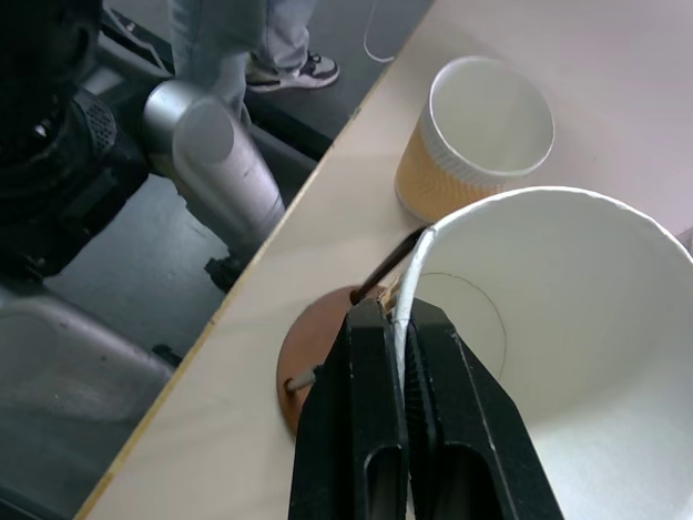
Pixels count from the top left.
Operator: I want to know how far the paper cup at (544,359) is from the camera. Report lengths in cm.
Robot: About 14.0 centimetres from the camera.
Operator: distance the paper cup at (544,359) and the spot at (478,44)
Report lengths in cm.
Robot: Close to 30.7 centimetres.
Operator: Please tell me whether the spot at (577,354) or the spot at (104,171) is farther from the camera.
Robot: The spot at (104,171) is the farther one.
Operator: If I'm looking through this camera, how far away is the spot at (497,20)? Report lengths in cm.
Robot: Somewhere near 37.3 centimetres.
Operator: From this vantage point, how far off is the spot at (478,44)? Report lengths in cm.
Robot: 36.1 centimetres.
